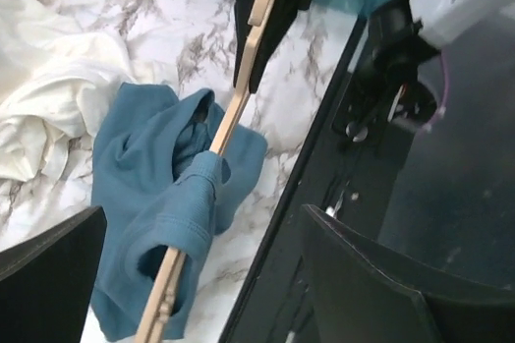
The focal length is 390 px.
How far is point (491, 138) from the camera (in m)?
0.567
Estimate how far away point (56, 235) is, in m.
0.108
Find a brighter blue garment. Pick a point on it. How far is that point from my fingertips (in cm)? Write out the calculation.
Where the fingertips would meet: pixel (197, 211), depth ≈ 14.9 cm
Brighter blue garment: pixel (188, 183), depth ≈ 25.2 cm
Forward = object depth - fingertip depth = 25.2 - 14.9 = 10.3 cm
Right of the fingertips ≈ -1.0 cm
Down from the fingertips ≈ -0.6 cm
Straight-line distance = √(forward² + right² + down²) = √(10.3² + (-1.0)² + (-0.6)²) = 10.4 cm
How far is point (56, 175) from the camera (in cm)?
47.7
